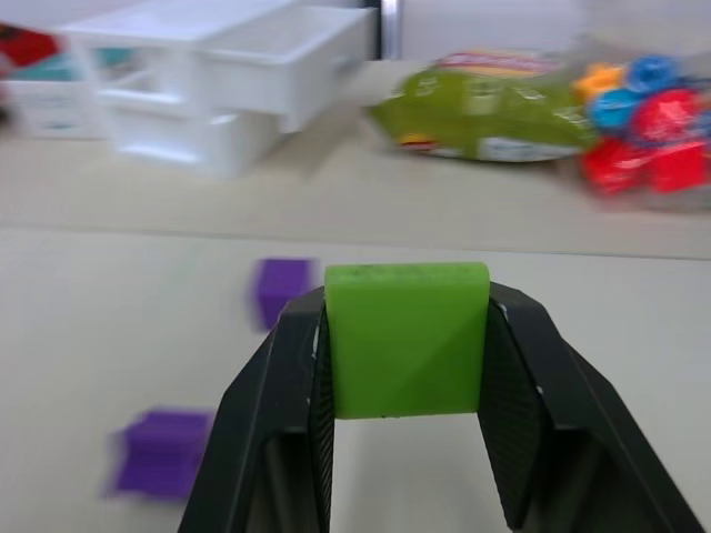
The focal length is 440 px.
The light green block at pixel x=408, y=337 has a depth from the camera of 8 centimetres.
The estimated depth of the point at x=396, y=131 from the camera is 37 centimetres.
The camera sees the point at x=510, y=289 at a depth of 8 centimetres.
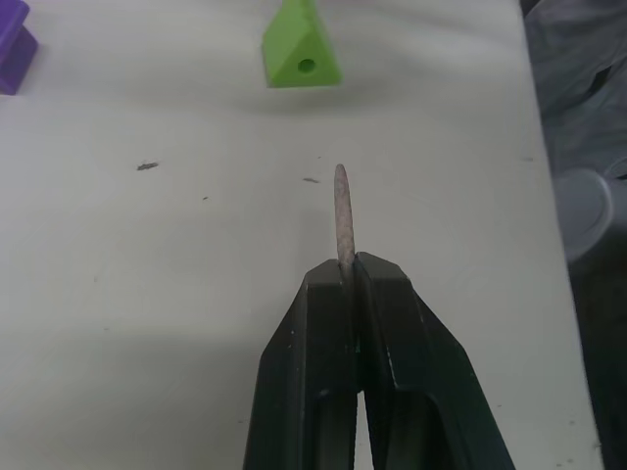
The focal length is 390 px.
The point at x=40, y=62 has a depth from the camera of 16 centimetres.
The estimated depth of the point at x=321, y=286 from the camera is 8 centimetres.
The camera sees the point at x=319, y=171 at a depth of 15 centimetres.
